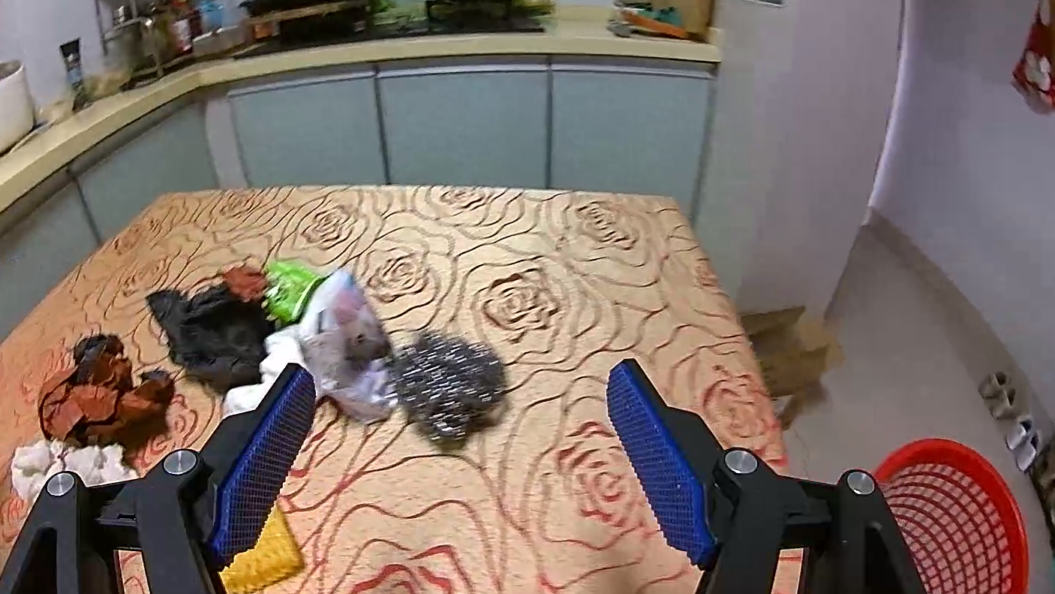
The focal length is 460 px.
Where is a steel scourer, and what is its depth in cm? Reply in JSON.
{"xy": [447, 382], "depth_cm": 21.9}
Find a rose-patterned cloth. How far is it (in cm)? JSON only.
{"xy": [541, 269], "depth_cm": 35.7}
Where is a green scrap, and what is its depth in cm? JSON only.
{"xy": [290, 288], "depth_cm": 32.1}
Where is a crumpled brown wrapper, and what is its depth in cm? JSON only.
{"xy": [98, 397], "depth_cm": 19.0}
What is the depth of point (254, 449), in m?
0.077
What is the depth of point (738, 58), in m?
0.750
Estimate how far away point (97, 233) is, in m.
0.613
